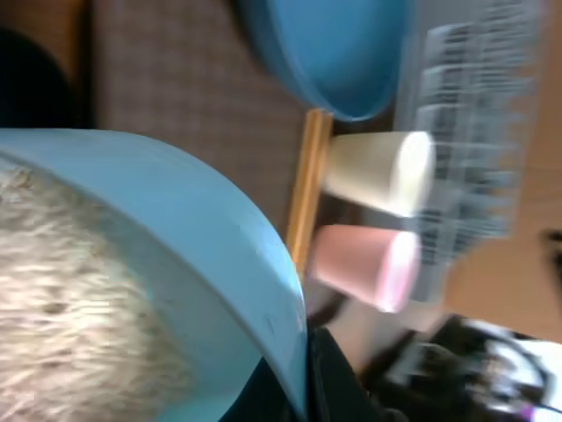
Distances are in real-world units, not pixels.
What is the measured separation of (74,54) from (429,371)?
67.5 cm

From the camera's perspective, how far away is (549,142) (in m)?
0.835

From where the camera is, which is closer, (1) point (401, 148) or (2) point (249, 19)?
(2) point (249, 19)

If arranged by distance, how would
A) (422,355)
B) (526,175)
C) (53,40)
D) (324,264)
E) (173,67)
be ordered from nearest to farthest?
(53,40), (173,67), (324,264), (422,355), (526,175)

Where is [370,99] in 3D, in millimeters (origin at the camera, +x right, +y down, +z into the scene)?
(75, -94, 316)

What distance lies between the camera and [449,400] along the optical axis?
50.1 cm

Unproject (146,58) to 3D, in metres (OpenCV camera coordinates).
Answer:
(-0.072, -0.082, 0.208)

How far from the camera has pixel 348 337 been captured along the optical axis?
48.2cm

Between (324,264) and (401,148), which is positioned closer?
(401,148)

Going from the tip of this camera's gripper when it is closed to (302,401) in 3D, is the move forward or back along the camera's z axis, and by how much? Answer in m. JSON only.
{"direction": "back", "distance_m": 0.034}

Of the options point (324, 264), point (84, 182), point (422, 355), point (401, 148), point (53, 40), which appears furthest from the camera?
point (422, 355)

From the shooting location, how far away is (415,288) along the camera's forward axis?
42.8cm

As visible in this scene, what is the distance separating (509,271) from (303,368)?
1021 millimetres

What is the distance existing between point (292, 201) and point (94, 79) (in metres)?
0.187

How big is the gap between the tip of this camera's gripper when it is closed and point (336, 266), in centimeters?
25.8

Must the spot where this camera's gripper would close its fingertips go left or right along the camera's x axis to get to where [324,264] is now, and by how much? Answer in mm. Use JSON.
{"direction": "right", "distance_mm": 38}

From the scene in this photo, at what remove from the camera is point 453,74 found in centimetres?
38.1

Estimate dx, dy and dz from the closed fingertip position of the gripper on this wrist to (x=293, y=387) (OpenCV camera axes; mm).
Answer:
(-2, -5, -33)

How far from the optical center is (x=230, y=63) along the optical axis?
254 millimetres

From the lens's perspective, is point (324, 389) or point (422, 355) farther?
point (422, 355)

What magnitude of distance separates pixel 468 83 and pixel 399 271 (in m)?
0.201

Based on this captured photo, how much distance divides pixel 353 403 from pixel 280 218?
26.8 cm

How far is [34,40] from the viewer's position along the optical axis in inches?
6.58

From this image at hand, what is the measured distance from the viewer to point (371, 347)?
1.832 feet

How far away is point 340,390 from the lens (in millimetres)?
63

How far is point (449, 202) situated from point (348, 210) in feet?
0.353

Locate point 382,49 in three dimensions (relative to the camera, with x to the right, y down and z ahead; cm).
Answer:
(9.1, -14.5, 33.7)
